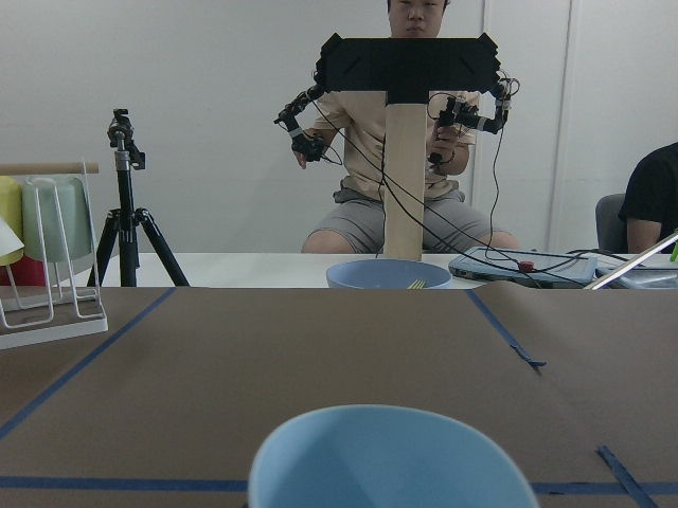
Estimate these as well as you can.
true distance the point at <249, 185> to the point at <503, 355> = 210.0 centimetres
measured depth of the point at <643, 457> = 31.3 centimetres
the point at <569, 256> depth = 117.3 centimetres
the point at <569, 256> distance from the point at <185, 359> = 100.0 centimetres
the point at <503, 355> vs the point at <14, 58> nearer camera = the point at <503, 355>
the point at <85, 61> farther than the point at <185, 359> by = 183.0 centimetres
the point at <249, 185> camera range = 242.9 centimetres
